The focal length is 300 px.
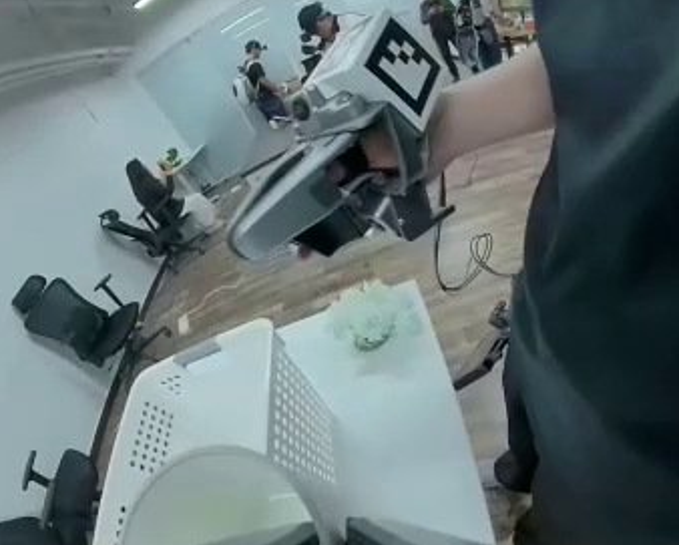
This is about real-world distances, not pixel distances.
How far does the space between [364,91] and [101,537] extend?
1.759ft

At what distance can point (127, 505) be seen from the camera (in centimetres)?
27.1

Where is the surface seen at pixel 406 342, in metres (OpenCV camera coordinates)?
(0.118, 0.118, 0.511)

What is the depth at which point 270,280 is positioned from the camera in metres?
2.43

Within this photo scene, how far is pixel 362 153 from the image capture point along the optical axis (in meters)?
0.22

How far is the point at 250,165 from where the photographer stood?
6.625 feet

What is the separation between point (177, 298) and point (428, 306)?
2.59 m

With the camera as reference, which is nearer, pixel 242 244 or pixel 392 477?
pixel 242 244

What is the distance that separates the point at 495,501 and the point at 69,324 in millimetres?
3106

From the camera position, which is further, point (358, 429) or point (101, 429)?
point (101, 429)

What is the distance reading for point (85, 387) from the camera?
2066 mm

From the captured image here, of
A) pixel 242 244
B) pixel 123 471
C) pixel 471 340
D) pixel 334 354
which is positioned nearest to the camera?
pixel 242 244

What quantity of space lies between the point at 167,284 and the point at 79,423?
1.89 m

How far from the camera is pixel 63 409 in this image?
1.77 metres

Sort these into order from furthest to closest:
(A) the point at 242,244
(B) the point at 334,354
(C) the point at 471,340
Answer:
(C) the point at 471,340, (B) the point at 334,354, (A) the point at 242,244

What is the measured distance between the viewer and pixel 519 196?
2.01m

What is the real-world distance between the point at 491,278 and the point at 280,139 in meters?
1.69

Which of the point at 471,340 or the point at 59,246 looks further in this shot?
the point at 59,246

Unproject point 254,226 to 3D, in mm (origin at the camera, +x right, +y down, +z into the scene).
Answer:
(-54, -31, 198)

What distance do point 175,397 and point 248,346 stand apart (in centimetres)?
17.4

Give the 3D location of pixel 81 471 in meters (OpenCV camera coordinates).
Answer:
(-1.385, 0.930, 1.051)

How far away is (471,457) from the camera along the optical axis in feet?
1.09

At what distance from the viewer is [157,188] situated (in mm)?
3235
